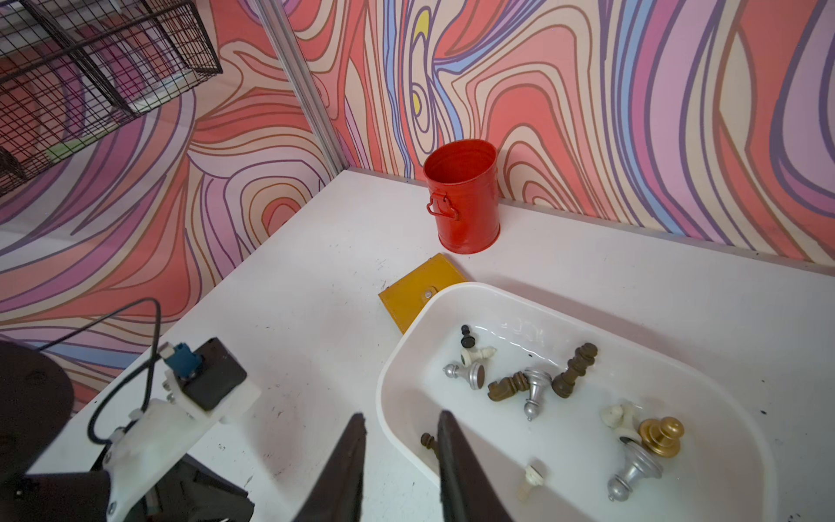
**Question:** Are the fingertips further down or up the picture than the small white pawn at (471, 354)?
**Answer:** down

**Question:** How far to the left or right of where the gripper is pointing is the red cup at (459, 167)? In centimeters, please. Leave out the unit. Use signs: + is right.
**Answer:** 8.0

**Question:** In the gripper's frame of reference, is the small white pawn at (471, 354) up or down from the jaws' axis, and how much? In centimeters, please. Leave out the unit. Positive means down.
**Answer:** 14.2

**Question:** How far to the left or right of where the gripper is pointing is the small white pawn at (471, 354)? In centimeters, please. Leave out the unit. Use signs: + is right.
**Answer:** 7.3

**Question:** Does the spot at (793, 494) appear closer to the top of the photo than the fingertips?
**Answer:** no

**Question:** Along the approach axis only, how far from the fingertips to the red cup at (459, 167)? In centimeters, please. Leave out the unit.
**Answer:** 38.2

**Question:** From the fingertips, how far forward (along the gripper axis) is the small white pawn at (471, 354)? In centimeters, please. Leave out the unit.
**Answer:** 18.2

